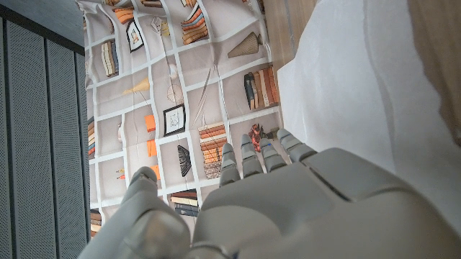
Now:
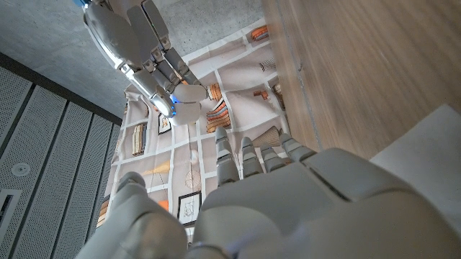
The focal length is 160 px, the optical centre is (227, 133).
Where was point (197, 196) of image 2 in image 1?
[181, 108]
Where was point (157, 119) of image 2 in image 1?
[125, 34]
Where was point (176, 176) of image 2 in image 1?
[157, 92]
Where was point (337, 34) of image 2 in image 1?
out of view
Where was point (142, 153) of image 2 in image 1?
[117, 74]
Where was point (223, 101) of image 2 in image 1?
[198, 7]
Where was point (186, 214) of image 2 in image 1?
[173, 124]
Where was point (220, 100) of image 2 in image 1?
[194, 6]
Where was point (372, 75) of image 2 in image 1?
out of view
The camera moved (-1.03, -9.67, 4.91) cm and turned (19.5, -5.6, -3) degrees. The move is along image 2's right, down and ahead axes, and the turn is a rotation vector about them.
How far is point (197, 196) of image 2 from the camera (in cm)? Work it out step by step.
Match in image 1: (181, 108)
Lens distortion: small, but non-square pixels can throw off triangulation
Depth by eye ≈ 61.1 cm
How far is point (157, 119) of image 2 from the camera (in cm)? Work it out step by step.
Match in image 1: (125, 34)
Lens distortion: small, but non-square pixels can throw off triangulation
Depth by eye ≈ 83.5 cm
